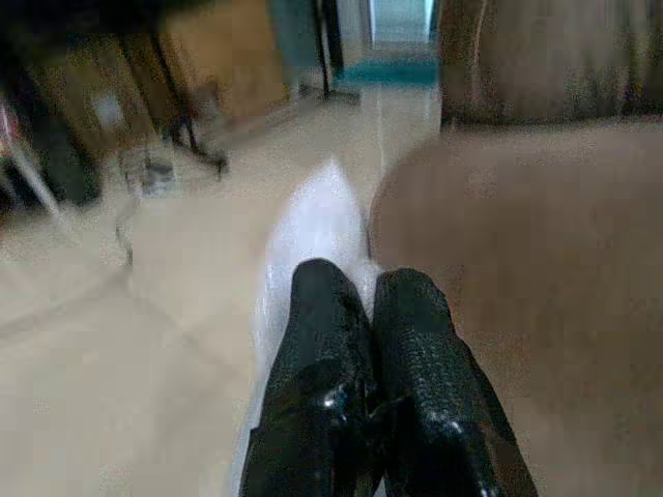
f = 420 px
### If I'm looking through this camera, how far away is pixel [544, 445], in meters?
about 0.245 m

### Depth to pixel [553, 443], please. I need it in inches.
about 9.6 in

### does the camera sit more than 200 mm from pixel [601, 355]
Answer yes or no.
yes

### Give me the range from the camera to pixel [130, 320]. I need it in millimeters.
about 927 mm

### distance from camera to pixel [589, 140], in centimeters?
about 48.8 cm

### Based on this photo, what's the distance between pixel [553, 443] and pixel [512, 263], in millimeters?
about 138 mm

